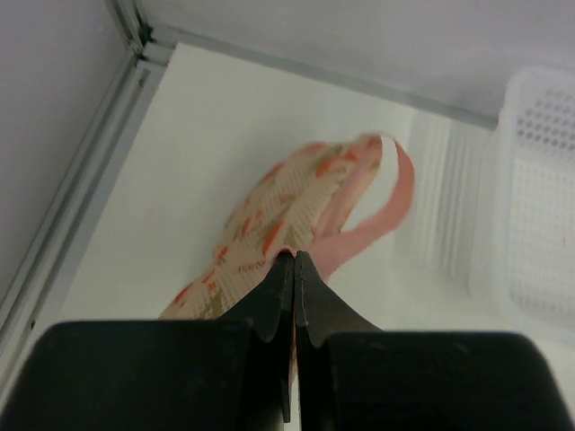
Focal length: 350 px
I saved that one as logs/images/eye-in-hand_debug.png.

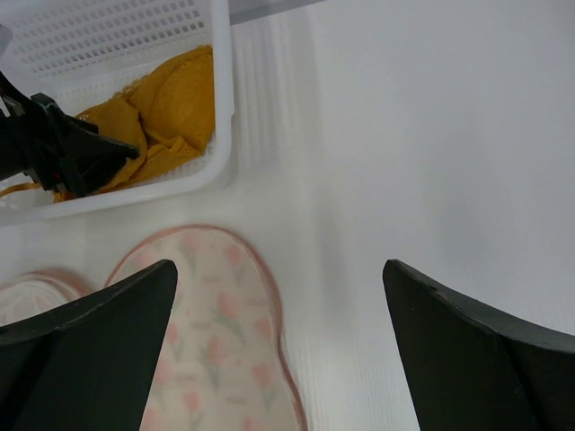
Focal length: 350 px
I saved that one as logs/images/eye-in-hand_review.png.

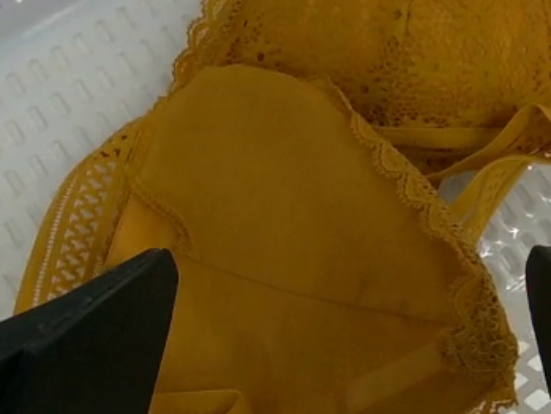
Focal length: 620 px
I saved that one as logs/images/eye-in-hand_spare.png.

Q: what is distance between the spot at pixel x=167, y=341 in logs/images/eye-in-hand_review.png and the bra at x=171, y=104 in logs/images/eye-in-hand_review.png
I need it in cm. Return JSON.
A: {"estimate_cm": 26.6}
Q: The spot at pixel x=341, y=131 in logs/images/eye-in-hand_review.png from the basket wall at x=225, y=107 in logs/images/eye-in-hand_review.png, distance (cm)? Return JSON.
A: {"estimate_cm": 14.0}
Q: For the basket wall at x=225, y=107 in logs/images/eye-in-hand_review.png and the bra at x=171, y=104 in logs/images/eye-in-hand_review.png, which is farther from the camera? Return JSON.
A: {"estimate": "bra"}
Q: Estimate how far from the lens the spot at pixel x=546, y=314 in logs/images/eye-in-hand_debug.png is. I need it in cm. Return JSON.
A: {"estimate_cm": 38.1}
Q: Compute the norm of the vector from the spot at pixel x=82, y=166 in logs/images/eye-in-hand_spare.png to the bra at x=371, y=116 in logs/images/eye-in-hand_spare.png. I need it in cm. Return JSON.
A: {"estimate_cm": 9.6}
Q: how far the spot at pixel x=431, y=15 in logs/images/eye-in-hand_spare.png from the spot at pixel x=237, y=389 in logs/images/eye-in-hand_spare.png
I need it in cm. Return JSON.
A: {"estimate_cm": 13.0}
